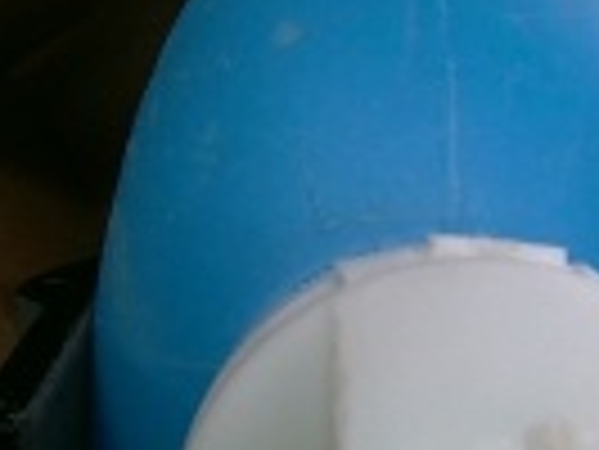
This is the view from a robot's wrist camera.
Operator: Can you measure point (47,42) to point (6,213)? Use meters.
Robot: 0.082 metres
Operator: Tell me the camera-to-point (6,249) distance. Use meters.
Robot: 0.172 metres
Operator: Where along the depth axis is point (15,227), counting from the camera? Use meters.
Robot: 0.186 metres
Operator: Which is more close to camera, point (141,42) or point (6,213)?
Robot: Point (6,213)
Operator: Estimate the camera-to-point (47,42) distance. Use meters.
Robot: 0.253 metres
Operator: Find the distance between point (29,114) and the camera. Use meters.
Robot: 0.251 metres
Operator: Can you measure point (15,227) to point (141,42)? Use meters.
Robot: 0.087 metres
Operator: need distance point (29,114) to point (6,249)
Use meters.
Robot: 0.087 metres
